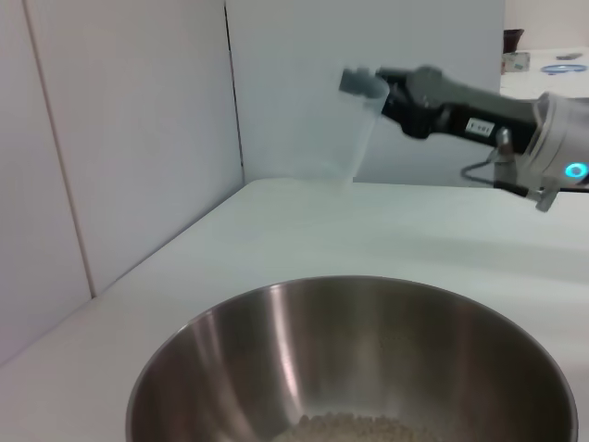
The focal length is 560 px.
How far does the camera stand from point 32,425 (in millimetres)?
412

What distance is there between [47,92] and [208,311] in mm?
280

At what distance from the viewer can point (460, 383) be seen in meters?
0.358

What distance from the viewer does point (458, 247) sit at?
64.0 centimetres

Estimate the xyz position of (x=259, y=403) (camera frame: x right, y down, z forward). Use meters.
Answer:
(-0.023, 0.123, 0.380)

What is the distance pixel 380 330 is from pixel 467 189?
48.2 centimetres

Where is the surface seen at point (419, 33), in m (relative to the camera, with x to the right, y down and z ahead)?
(0.174, -0.261, 0.797)

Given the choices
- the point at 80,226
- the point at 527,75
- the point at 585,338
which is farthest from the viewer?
the point at 527,75

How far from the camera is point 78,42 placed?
54.0 cm

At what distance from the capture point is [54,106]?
1.694 feet

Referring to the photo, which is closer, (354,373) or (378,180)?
(354,373)

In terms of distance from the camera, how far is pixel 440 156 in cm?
86.4

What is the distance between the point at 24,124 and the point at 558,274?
0.517 metres

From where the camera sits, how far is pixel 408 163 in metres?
0.879

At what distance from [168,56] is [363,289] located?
1.422 feet

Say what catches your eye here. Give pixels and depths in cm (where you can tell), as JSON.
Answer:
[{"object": "white back wall", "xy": [136, 138], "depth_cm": 64.1}, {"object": "small clear plastic grain cup", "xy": [342, 131]}]

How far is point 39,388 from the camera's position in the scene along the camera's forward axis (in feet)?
1.484

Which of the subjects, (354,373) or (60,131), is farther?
(60,131)
